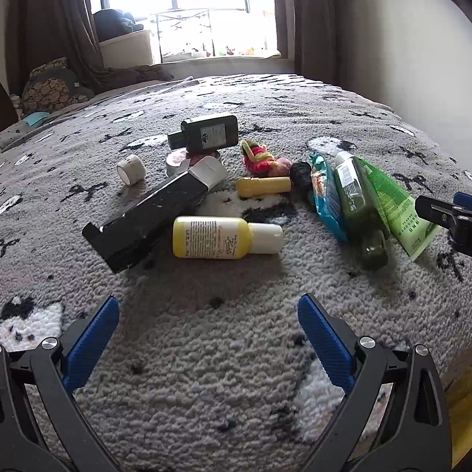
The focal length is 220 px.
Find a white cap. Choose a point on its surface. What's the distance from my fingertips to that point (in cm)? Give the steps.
Where the fingertips would meet: pixel (209, 291), depth ~ 13.1 cm
White cap: pixel (266, 238), depth ~ 16.0 cm
Ahead = object depth - fingertip depth = 16.0 - 13.1 = 2.9 cm
Right of the fingertips ~ 4.2 cm
Down from the fingertips ~ -3.1 cm
Distance = sqrt(ahead**2 + right**2 + down**2) = sqrt(2.9**2 + 4.2**2 + (-3.1)**2) = 6.0 cm
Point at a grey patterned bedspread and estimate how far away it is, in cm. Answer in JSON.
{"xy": [209, 363], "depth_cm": 11.5}
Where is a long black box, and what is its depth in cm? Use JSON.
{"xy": [152, 215], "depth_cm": 15.6}
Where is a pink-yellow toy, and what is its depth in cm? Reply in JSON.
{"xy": [260, 157], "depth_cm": 24.0}
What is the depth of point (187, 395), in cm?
10.2
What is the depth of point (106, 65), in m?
1.131
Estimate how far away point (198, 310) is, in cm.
14.0
